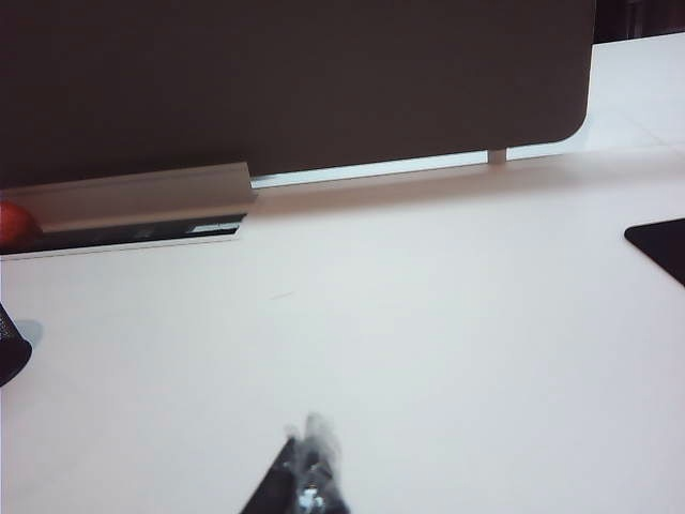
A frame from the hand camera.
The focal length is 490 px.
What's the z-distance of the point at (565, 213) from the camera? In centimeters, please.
Roughly 49.9 cm.
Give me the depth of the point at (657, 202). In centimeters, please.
Looks like 49.2 cm.
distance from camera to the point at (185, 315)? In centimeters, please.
Its depth is about 43.2 cm.
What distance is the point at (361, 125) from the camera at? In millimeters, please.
Looks like 622 mm.
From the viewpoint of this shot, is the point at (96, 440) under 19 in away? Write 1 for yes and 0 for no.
1
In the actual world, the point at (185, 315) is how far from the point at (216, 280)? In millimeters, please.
Straight line: 59 mm.
